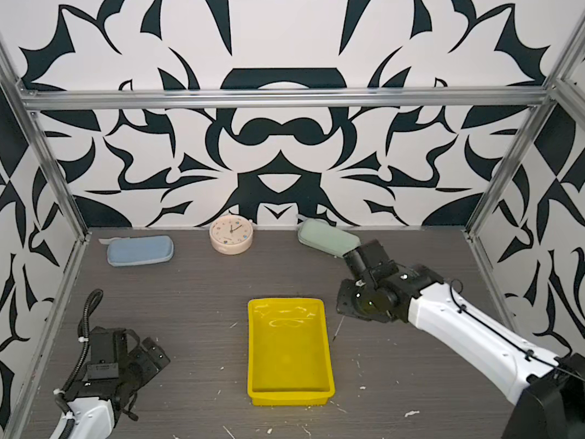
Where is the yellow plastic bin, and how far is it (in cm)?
(290, 363), 95.9 cm
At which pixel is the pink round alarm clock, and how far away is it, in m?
(230, 235), 1.184 m
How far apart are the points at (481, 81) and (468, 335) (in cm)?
71.0
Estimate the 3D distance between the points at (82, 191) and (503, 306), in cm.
120.9
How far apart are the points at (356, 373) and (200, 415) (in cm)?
36.2
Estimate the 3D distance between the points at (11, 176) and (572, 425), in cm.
111.4
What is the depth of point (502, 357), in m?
0.488
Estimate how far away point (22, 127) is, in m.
0.991
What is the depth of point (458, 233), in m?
1.251
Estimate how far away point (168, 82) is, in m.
0.937
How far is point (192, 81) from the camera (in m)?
0.939
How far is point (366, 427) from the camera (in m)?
0.871
